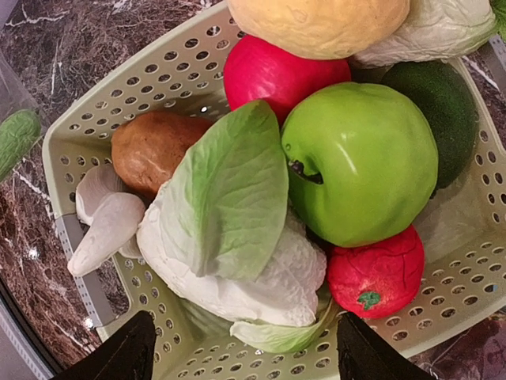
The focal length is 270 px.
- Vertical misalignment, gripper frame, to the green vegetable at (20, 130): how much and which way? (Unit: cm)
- 5.6 cm up
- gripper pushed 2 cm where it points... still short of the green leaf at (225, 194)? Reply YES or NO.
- YES
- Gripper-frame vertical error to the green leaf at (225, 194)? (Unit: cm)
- 4.0 cm up
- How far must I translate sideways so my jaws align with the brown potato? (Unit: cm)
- 6.0 cm to the left
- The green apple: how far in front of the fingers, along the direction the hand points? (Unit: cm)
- 2.5 cm
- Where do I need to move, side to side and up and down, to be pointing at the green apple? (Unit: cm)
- 4.0 cm to the right, 6.4 cm up
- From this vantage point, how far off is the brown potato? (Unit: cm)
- 16.2 cm
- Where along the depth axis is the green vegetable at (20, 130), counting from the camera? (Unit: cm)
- 19.7 cm
